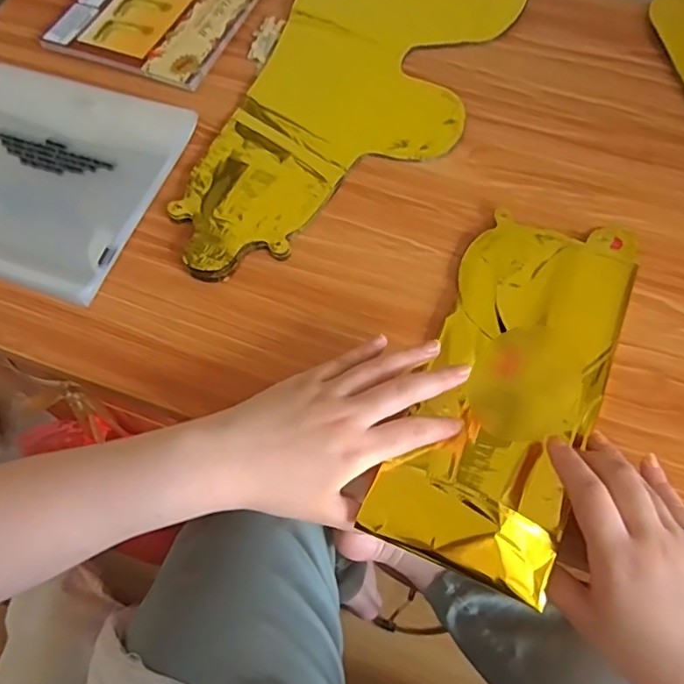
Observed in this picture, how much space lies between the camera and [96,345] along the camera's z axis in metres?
0.428

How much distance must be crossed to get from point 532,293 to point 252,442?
236 millimetres

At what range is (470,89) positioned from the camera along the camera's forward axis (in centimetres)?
54.0

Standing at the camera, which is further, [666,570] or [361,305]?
[361,305]

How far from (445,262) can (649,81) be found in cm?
27.3

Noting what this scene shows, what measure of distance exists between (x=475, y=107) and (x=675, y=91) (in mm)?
177

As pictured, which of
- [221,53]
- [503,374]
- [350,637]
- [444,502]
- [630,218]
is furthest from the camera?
[350,637]

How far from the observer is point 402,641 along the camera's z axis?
37.62 inches

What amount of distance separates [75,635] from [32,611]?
0.216 feet

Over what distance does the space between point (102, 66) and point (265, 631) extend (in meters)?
0.545

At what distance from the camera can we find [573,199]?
1.560 feet

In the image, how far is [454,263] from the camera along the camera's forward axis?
45.2 cm

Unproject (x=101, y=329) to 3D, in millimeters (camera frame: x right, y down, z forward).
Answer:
(-179, -8, 433)

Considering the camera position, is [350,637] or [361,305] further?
[350,637]

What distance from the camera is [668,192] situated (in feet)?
1.575

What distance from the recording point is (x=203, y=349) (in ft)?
1.382

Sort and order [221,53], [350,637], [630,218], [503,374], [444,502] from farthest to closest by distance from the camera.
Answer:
[350,637]
[221,53]
[630,218]
[503,374]
[444,502]

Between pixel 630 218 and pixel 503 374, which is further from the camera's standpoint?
pixel 630 218

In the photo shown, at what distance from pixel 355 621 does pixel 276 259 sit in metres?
0.784

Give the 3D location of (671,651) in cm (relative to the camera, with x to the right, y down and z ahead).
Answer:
(17.1, 16.1, 28.0)

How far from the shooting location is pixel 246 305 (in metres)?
0.442

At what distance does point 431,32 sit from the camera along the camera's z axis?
0.578 m

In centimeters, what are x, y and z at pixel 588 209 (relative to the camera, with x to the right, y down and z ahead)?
(19.9, -10.6, 47.0)
